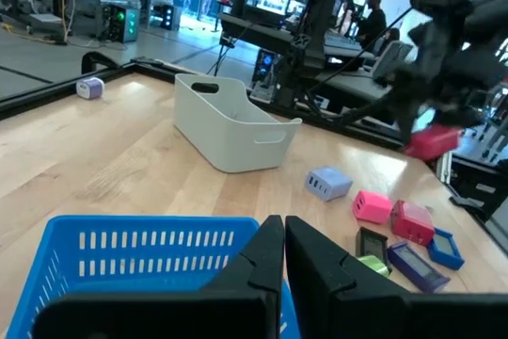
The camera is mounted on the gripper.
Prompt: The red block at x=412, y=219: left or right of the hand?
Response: Right.

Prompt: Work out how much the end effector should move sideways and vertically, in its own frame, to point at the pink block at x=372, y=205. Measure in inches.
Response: Right 5.8 in / down 5.0 in.

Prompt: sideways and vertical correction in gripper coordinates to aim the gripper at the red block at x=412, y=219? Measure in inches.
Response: Right 7.8 in / down 5.6 in.

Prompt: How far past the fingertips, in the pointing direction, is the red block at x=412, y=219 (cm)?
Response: About 26.2 cm.

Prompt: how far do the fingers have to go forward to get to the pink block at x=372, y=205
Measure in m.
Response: About 0.272 m.

